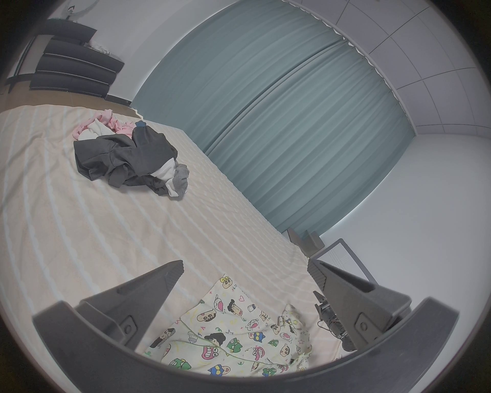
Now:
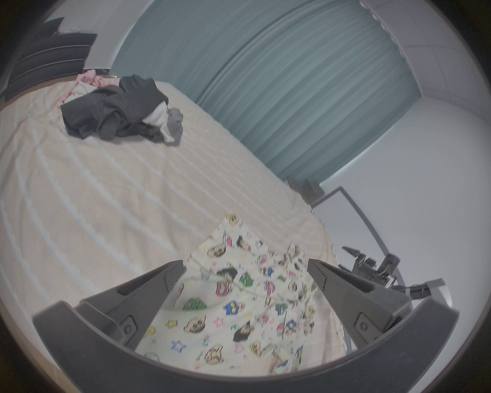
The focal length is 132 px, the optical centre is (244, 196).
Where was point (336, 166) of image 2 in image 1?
[336, 218]
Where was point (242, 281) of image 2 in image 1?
[230, 346]
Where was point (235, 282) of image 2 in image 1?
[223, 347]
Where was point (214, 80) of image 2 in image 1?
[223, 132]
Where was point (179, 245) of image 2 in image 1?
[170, 307]
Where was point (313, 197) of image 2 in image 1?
[313, 249]
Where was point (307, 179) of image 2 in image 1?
[307, 231]
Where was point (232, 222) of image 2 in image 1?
[226, 285]
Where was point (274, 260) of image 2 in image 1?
[267, 323]
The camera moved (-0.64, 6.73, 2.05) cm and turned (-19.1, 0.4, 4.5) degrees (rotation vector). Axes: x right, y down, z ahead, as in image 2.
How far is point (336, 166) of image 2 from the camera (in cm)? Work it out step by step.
In image 1: (336, 218)
Lens distortion: too large to triangulate
Depth ≈ 145.7 cm
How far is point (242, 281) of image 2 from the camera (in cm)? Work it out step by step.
In image 1: (230, 346)
Lens distortion: too large to triangulate
Depth ≈ 30.5 cm
